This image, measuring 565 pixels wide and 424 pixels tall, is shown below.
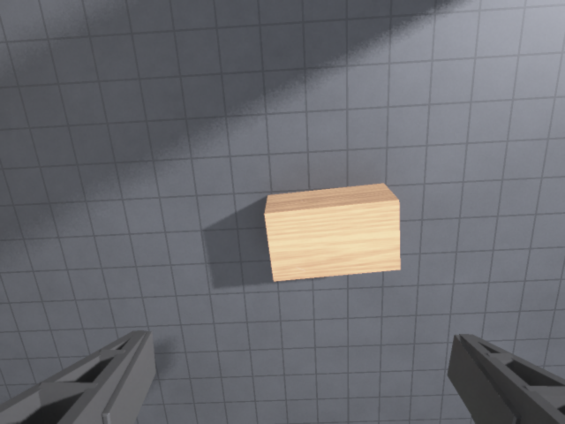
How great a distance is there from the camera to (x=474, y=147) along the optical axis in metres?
0.208

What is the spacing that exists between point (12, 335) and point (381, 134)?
264 mm

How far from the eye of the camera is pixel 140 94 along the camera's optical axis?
20.1cm

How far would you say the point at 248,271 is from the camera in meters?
0.234

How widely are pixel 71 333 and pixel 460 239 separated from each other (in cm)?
25.0

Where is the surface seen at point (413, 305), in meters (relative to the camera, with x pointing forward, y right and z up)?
(0.240, 0.082, -0.058)

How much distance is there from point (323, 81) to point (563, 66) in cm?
12.0

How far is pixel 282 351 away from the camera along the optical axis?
0.253 m

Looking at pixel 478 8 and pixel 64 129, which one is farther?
pixel 64 129

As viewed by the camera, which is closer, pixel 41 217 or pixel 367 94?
pixel 367 94

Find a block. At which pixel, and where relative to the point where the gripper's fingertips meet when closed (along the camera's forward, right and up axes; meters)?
[333,231], offset (0.067, 0.018, 0.036)

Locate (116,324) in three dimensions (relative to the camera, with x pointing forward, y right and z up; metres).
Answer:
(0.248, -0.107, -0.072)

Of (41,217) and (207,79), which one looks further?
(41,217)

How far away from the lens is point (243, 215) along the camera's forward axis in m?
0.222

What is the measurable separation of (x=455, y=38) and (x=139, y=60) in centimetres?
15.8

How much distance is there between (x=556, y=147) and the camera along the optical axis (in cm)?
20.7

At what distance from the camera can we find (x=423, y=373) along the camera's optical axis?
25.7 cm

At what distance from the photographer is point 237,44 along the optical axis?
0.193 meters
